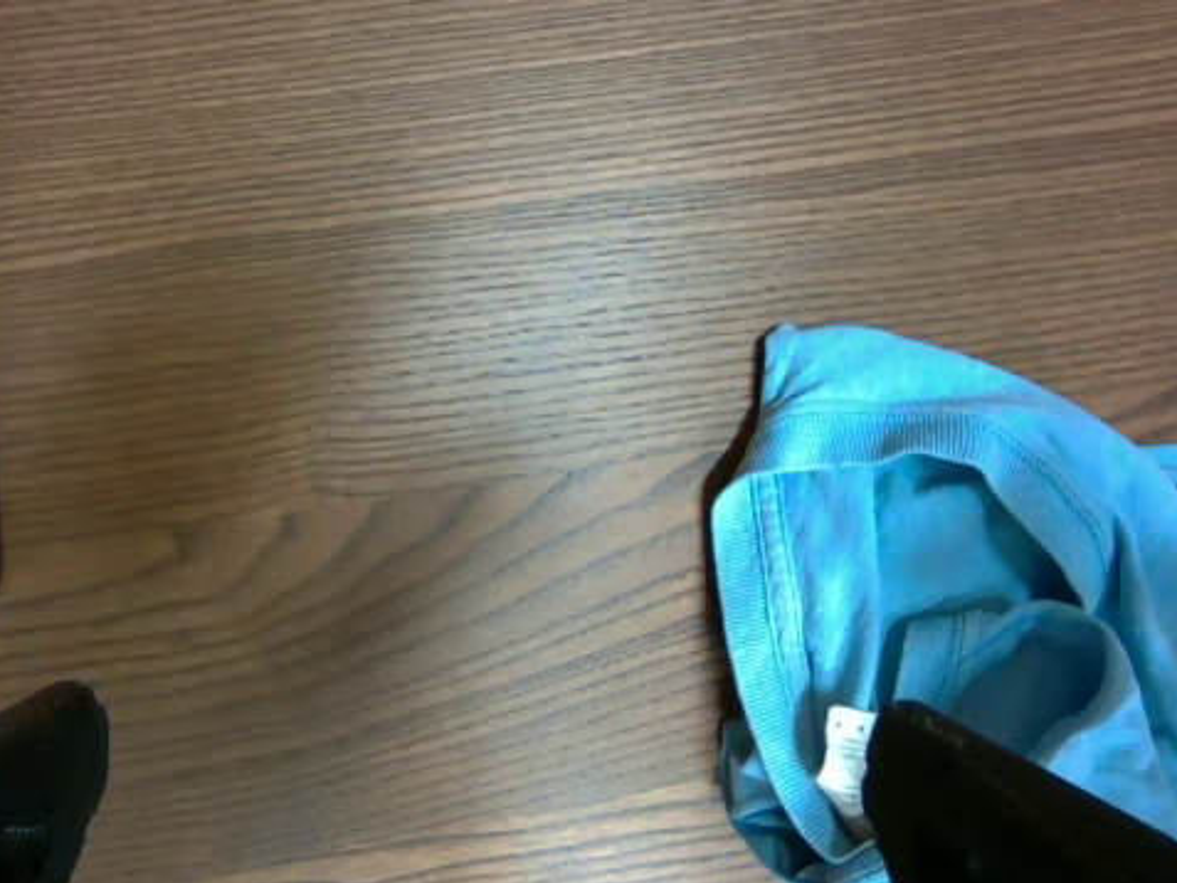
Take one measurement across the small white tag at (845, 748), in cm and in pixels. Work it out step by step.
Real span ~ 3.6 cm
Endpoints: (844, 819), (847, 708)
Span in pixels = sqrt((847 - 844)**2 + (819 - 708)**2) = 111 px
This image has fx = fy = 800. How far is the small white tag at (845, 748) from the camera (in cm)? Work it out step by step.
Depth = focal length * real span / span in pixels = 800 * 3.6 / 111 = 25.9 cm
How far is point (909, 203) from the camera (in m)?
0.276
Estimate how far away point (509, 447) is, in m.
0.270
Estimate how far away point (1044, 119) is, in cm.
27.8
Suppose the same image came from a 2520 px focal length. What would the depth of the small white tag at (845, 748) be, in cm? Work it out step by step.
Depth = focal length * real span / span in pixels = 2520 * 3.6 / 111 = 81.7 cm
